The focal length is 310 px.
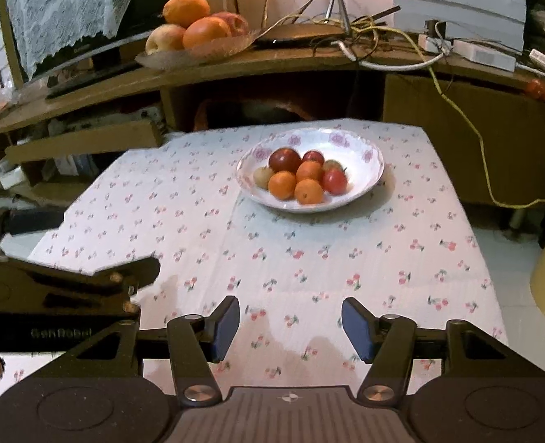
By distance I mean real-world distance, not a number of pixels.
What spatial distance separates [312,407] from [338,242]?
0.256m

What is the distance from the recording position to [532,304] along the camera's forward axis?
0.452 meters

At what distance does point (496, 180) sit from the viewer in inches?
18.12

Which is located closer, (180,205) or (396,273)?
(396,273)

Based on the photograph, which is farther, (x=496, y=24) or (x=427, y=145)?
(x=496, y=24)

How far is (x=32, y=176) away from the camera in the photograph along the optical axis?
2.674 ft

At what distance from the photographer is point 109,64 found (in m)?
0.786

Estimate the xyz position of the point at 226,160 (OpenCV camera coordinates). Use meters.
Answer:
(-0.071, -0.093, 0.460)

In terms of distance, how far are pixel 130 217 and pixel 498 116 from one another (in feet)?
2.008

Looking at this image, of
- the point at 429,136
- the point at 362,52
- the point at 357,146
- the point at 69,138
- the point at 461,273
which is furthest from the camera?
the point at 69,138

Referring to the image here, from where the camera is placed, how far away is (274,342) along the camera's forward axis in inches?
8.99

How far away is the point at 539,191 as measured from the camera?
44.2cm

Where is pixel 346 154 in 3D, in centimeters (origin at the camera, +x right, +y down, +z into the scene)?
(10.0, -9.2, 40.0)

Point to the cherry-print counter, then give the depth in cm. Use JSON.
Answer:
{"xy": [330, 269], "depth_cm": 27.6}

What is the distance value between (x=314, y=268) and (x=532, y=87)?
498 mm

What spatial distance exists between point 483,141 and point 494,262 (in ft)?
0.976

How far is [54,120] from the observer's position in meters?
0.596

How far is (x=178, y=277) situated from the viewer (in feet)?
0.973
